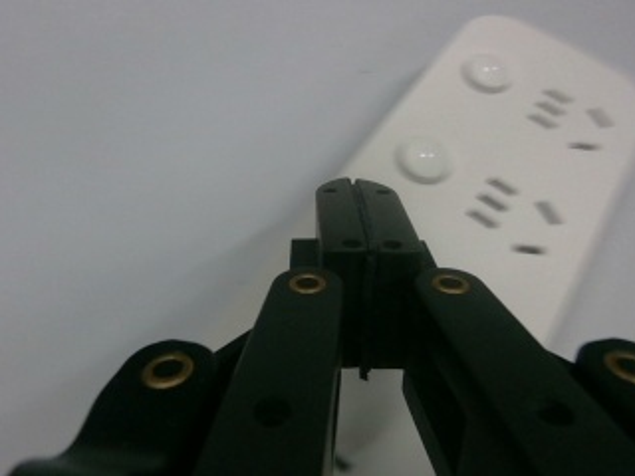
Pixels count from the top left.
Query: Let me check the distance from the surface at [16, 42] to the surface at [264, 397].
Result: about 20.2 cm
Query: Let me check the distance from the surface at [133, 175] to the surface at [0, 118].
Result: about 6.0 cm
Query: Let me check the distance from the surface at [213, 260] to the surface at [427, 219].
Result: about 7.0 cm
